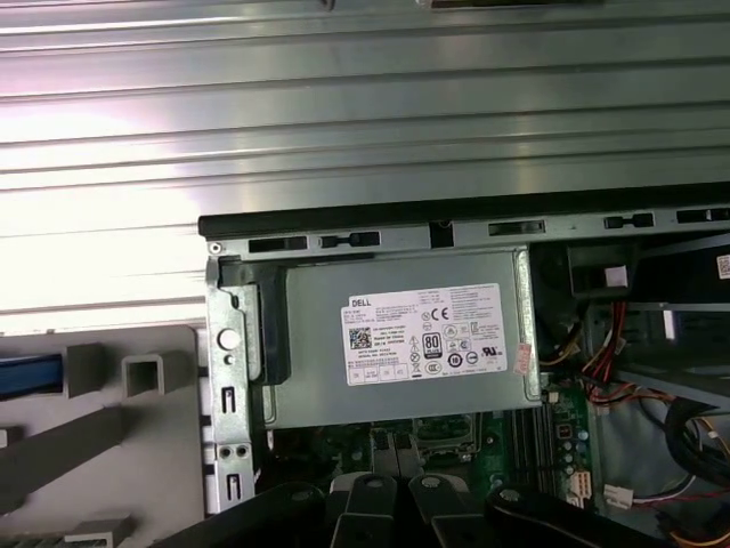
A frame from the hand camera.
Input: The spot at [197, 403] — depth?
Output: 0.363 meters.
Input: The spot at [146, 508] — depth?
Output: 0.356 meters.
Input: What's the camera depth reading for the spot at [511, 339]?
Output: 0.218 meters.
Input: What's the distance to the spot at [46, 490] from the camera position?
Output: 0.353 meters.
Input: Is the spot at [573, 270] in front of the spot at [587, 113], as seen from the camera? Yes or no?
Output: Yes.
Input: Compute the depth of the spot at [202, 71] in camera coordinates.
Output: 0.380 meters.
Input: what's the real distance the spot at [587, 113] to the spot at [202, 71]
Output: 0.333 meters.
